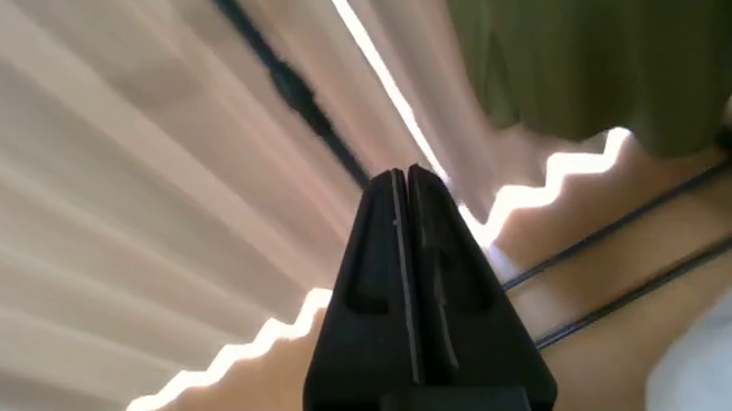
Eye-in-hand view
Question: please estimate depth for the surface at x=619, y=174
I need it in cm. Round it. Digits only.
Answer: 104

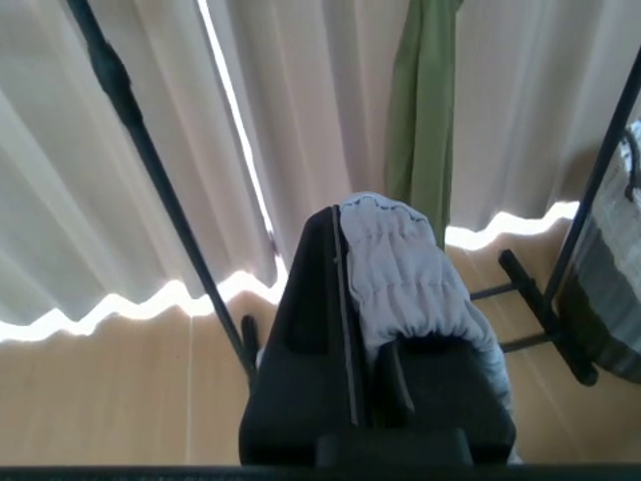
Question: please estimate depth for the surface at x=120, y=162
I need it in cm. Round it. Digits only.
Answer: 91

